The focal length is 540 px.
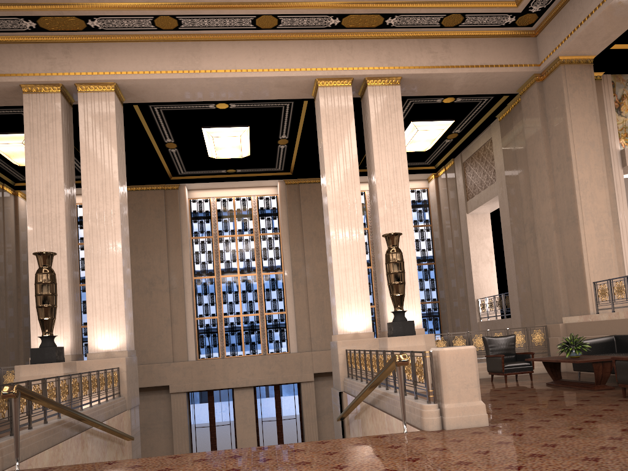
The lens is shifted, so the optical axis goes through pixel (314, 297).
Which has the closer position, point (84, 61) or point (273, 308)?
point (84, 61)

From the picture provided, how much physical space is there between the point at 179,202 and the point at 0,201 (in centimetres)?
510

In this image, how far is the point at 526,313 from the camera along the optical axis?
42.8 feet

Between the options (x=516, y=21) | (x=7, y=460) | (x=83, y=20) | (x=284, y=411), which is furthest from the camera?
(x=284, y=411)

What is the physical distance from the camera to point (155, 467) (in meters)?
4.66

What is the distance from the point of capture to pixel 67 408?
6.22 meters

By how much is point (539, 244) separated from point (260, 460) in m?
9.50

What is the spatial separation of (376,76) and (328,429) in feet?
35.6

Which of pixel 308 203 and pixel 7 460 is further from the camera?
pixel 308 203

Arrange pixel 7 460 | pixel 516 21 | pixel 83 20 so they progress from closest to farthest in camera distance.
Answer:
pixel 7 460 < pixel 83 20 < pixel 516 21

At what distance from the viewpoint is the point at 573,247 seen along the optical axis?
11.0 metres

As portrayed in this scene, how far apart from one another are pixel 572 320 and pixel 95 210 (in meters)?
9.61

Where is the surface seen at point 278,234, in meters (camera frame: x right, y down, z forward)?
(-1.21, -2.12, 18.21)

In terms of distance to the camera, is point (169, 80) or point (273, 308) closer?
point (169, 80)

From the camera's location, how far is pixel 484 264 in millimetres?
16167

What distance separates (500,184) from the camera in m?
14.0

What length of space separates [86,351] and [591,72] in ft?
51.3

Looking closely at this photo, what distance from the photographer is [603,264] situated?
35.0 feet

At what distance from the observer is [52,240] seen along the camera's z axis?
1028 cm

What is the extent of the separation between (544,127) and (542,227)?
2125 mm

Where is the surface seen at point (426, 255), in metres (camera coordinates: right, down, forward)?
(3.89, -1.46, 18.70)

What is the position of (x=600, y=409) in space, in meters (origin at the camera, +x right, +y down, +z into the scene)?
(3.11, 1.22, 5.87)

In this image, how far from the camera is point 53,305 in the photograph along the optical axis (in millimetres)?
8877
